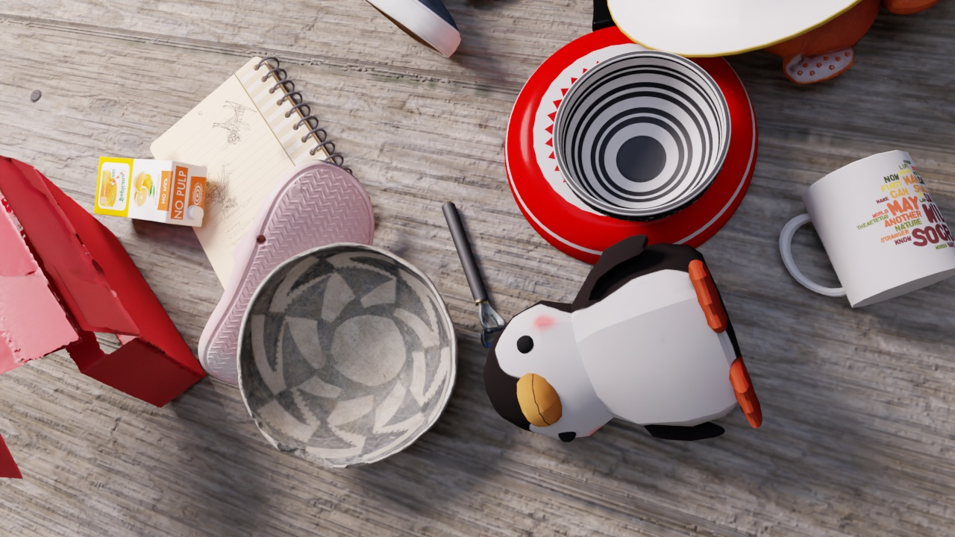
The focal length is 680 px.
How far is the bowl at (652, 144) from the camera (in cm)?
50.2
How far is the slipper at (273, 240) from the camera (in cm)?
60.9
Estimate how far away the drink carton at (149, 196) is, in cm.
67.7
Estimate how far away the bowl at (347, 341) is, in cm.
57.2
